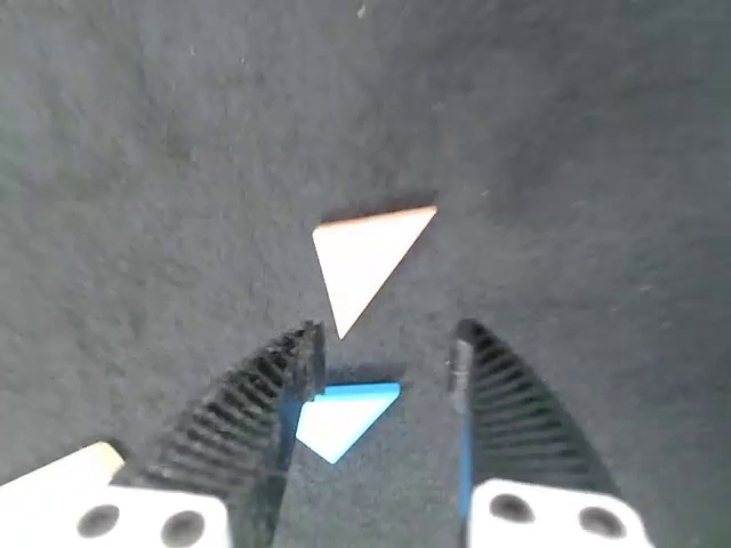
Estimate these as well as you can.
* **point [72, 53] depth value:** 14.4 cm
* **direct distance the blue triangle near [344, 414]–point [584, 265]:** 8.6 cm
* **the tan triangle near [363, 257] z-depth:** 14.9 cm
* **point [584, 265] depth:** 14.9 cm
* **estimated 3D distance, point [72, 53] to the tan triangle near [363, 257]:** 9.9 cm
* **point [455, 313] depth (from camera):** 15.9 cm
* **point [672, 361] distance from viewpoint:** 15.7 cm
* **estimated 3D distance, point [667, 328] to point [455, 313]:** 6.2 cm
